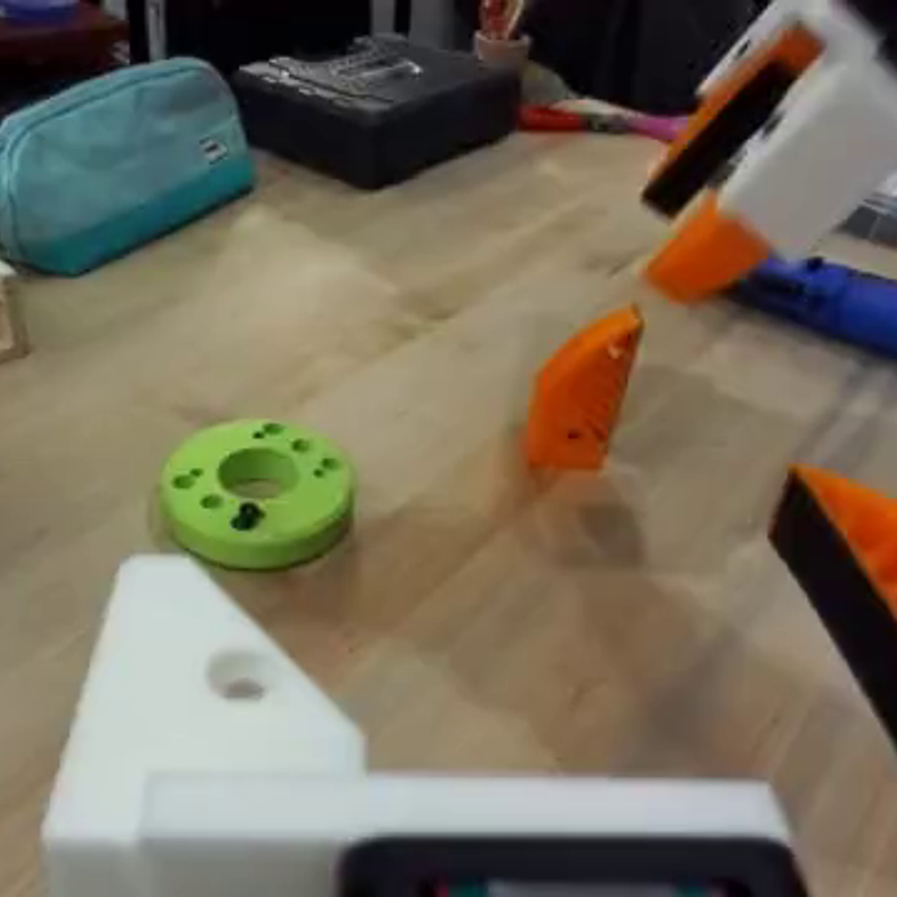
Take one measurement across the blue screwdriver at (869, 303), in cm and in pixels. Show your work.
True size ≈ 4.8 cm
Edges: (858, 348), (878, 274)
Size in the image = √((878 - 858)² + (348 - 274)²) = 77 px
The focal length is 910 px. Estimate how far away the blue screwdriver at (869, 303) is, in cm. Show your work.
Distance = focal length × true size / size in the image = 910 × 4.8 / 77 = 56.7 cm
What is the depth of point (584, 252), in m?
0.680
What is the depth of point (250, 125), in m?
0.792
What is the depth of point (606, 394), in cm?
44.0
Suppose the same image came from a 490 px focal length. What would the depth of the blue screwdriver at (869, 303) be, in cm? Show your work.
Distance = focal length × true size / size in the image = 490 × 4.8 / 77 = 30.5 cm
